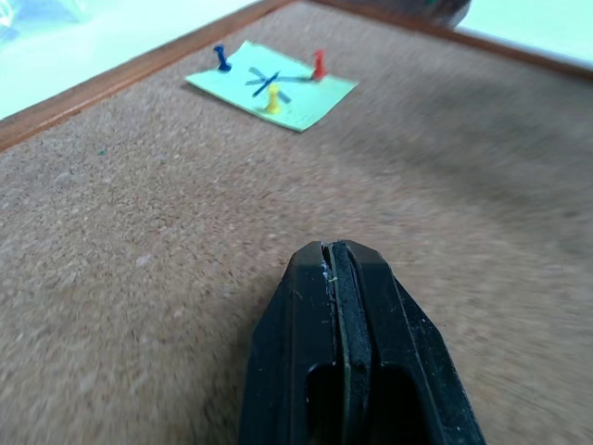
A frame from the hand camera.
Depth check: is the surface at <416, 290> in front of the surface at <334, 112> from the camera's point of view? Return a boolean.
True
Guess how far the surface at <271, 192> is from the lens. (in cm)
14.1
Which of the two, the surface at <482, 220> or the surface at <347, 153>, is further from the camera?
surface at <347, 153>
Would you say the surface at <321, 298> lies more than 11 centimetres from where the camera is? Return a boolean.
False
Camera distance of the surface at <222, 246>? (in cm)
12.4
